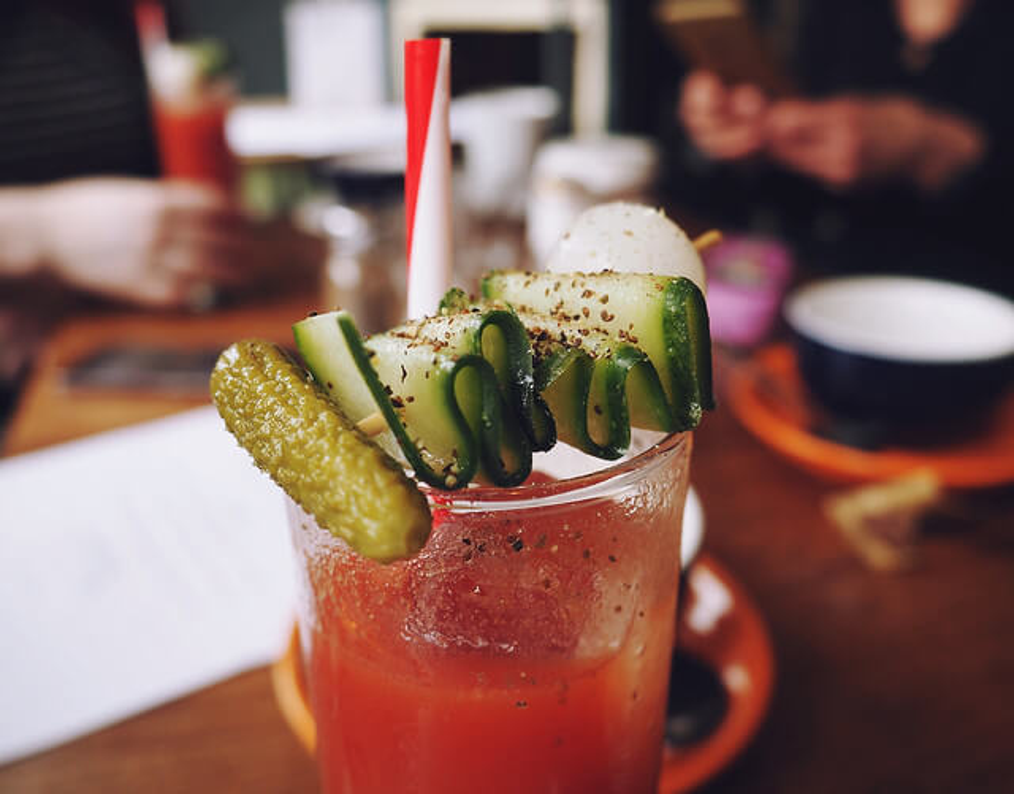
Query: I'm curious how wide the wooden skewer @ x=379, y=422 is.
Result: 0.3 cm
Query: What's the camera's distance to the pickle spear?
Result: 21.6 cm
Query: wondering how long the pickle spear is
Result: 4.6 cm
